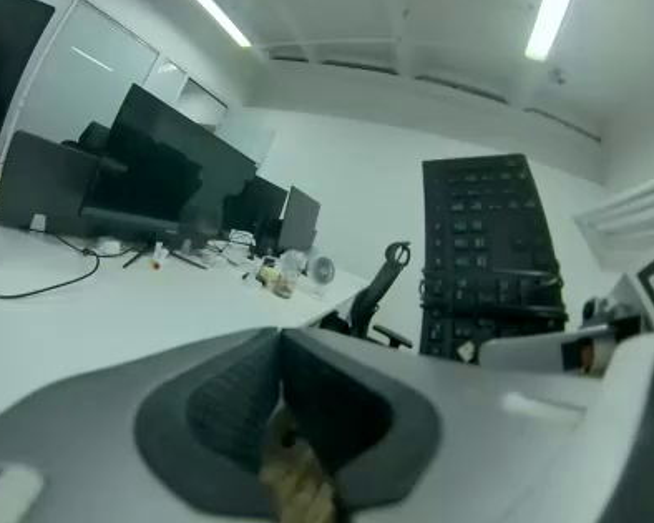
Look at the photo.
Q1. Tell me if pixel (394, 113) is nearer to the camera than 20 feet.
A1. yes

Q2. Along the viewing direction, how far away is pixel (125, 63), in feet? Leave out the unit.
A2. 5.4

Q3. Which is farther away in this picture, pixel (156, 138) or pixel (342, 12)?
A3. pixel (342, 12)

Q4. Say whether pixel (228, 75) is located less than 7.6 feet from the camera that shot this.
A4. no

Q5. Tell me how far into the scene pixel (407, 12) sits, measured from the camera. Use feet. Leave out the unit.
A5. 6.2

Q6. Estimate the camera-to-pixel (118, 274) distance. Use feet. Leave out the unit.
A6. 1.7

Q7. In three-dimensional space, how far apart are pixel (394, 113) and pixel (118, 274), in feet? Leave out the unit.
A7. 11.6

